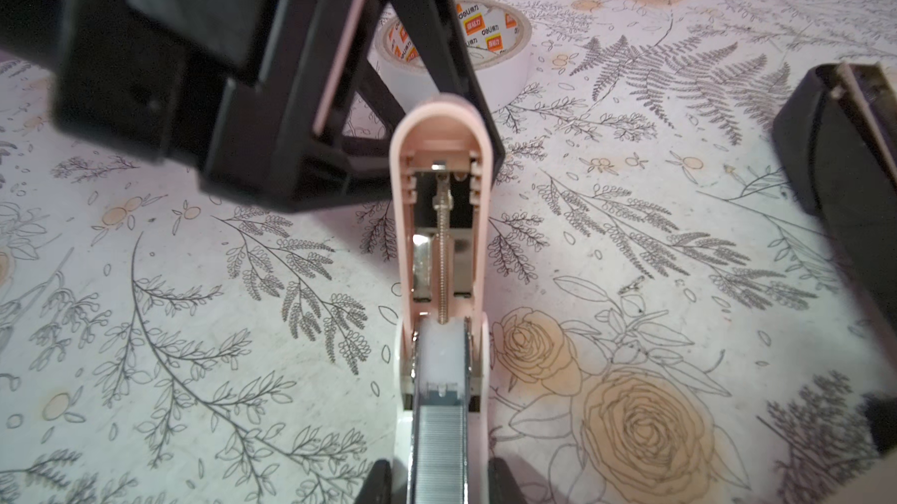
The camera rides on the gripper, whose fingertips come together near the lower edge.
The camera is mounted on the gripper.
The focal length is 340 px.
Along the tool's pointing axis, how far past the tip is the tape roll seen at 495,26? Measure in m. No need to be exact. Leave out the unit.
0.20
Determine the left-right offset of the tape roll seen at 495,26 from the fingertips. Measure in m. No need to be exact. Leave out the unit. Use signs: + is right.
0.04
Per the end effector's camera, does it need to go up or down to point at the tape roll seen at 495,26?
up
